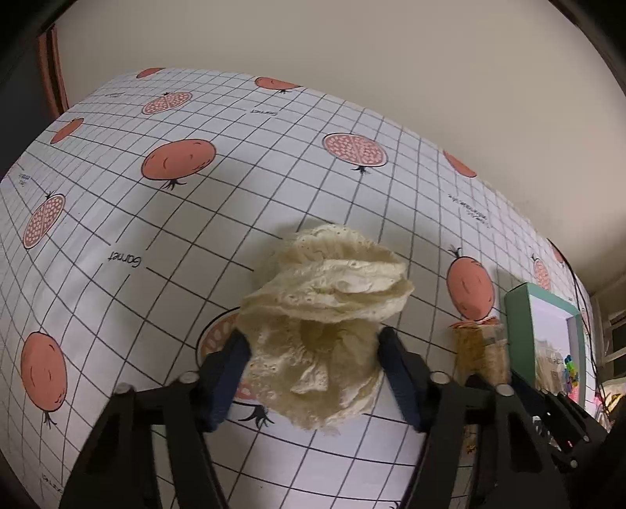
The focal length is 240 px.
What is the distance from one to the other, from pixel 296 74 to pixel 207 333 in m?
0.38

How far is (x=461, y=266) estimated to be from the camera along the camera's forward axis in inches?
7.56

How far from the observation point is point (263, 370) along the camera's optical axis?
3.89 inches

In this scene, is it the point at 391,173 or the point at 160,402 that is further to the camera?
the point at 391,173

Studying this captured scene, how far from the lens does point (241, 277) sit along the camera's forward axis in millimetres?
145

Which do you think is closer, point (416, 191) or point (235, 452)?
point (235, 452)

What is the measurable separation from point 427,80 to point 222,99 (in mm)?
293

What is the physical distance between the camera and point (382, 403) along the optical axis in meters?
0.13

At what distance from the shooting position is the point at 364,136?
24.9cm

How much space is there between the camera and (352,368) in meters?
0.10

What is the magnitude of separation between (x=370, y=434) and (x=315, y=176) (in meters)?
0.20

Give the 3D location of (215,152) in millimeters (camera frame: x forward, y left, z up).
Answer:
(187, 88, 106)

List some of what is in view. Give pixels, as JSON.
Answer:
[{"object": "cream lace cloth", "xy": [325, 309]}]

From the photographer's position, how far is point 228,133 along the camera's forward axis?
0.20 meters

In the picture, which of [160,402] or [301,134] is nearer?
[160,402]

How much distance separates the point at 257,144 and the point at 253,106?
86 millimetres

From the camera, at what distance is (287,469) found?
0.10 meters

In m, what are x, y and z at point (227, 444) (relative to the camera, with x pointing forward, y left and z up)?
(0.100, 0.046, -0.095)
